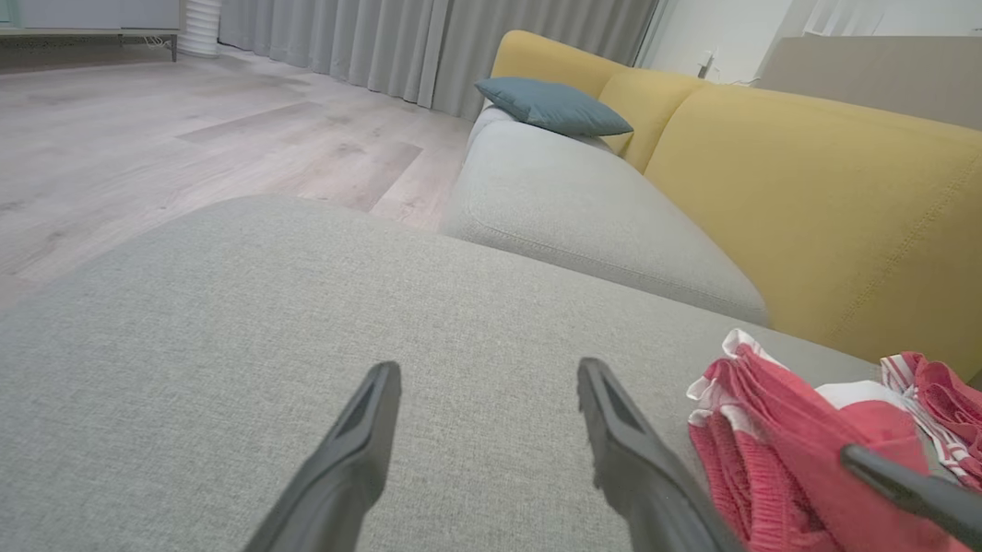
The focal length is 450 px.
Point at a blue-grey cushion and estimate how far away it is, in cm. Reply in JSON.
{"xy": [555, 106], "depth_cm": 163.1}
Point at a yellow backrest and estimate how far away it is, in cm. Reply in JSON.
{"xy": [863, 213], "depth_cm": 66.9}
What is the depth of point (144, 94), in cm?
179.3
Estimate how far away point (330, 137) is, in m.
2.03
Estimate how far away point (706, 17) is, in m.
2.20
